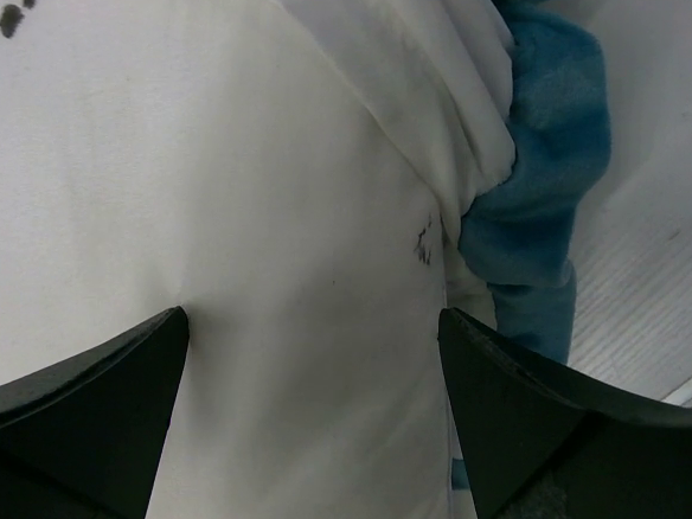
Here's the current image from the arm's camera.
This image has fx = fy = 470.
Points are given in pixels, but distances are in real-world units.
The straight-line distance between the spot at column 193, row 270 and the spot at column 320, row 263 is 1.6 inches.
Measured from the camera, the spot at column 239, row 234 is 5.7 inches away.
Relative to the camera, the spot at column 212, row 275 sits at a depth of 5.8 inches.
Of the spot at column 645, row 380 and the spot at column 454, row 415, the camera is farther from the spot at column 645, row 380.
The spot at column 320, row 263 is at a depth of 5.8 inches.
